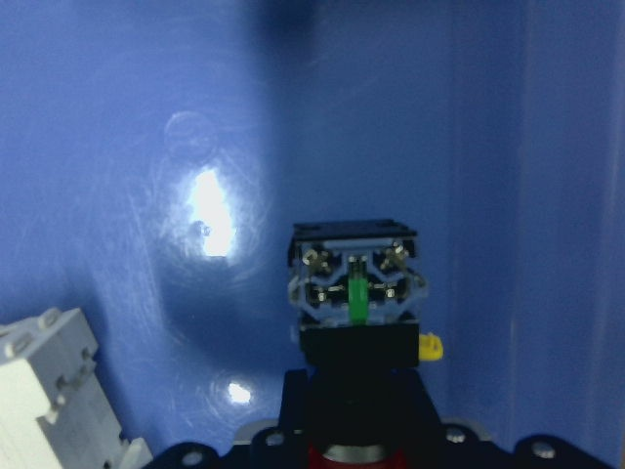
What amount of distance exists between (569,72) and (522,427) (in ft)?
0.443

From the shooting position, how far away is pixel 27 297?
152 mm

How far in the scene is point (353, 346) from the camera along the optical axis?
127 mm

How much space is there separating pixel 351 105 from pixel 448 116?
0.033 meters

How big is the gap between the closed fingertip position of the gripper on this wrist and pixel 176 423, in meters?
0.066

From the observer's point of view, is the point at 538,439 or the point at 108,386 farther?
the point at 108,386

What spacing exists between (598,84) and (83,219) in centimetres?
17.8

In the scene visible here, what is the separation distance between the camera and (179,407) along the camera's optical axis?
6.58 inches

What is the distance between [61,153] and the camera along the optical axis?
0.144 metres

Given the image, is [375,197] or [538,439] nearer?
[538,439]

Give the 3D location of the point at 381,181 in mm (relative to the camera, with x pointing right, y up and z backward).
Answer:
(23, 19, -155)

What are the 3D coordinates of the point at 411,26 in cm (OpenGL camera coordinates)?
(3.1, 6.7, -14.5)

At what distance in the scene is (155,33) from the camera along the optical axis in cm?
13.9

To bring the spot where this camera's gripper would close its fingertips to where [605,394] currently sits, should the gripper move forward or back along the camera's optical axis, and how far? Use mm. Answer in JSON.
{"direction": "forward", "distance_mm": 23}

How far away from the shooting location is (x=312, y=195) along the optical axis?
15.4 centimetres

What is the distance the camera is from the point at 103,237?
151 mm

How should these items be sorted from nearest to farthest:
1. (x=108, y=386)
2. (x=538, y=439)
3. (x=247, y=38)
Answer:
1. (x=538, y=439)
2. (x=247, y=38)
3. (x=108, y=386)

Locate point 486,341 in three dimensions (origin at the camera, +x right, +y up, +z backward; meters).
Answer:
(0.065, -0.040, -0.171)

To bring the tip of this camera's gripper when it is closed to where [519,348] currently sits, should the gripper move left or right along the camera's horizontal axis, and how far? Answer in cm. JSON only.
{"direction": "right", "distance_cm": 6.6}

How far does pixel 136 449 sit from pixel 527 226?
6.34 inches

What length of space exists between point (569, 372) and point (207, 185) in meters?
0.156

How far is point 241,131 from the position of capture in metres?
0.148

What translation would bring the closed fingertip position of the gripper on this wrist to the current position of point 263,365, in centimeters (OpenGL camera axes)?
(-3.2, 1.0, -0.6)

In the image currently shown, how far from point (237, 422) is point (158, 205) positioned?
0.086 metres

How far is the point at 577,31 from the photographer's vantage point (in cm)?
14.8

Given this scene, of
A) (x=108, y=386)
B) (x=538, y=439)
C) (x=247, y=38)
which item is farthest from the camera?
(x=108, y=386)

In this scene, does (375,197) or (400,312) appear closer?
(400,312)
